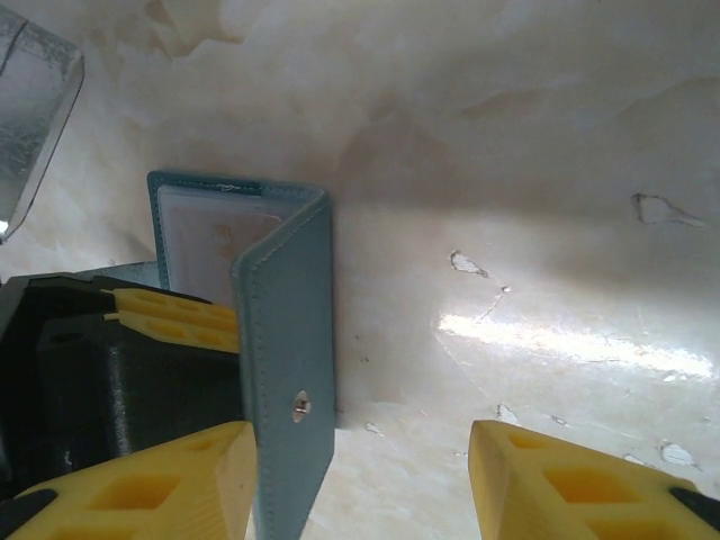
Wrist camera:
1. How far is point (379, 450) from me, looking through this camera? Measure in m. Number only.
0.179
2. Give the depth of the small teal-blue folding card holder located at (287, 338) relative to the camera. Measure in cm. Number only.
12.6
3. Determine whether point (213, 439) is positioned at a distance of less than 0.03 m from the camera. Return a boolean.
false
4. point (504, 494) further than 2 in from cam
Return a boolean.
true
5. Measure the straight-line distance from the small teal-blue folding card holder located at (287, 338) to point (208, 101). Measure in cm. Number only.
9.6
